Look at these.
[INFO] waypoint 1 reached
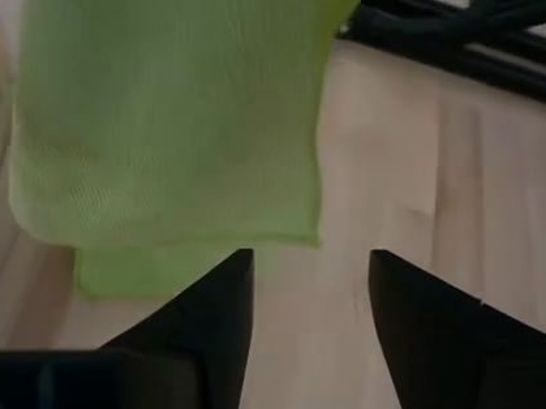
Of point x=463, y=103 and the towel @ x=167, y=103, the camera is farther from point x=463, y=103.
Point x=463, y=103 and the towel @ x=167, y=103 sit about 14.3 inches from each other.
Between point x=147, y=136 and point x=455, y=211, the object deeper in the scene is point x=455, y=211.
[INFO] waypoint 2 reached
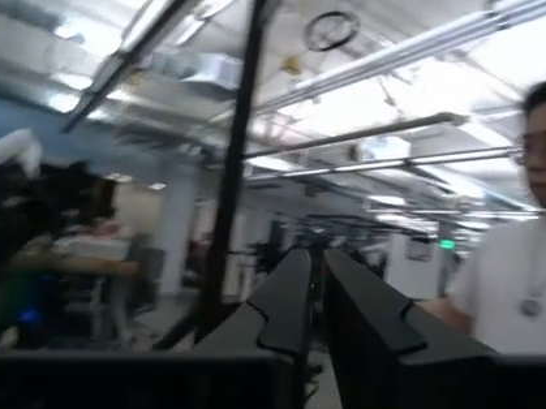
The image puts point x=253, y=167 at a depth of 190.9 inches.
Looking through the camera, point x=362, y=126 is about 166.7 inches away.
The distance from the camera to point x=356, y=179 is 197.7 inches.
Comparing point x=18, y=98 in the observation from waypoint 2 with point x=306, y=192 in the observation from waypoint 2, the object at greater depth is point x=306, y=192 in the observation from waypoint 2.
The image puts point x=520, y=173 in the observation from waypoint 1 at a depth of 15.6 inches.
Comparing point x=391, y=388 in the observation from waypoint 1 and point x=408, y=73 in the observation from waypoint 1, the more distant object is point x=408, y=73 in the observation from waypoint 1.
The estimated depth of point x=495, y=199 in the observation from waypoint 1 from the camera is 14.9 inches.
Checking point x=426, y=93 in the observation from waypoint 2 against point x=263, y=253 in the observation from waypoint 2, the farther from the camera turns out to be point x=263, y=253 in the observation from waypoint 2.
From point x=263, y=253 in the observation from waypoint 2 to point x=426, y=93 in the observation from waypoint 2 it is 91.3 inches.
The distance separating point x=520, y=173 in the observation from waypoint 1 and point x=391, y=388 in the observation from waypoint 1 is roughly 9.6 inches.
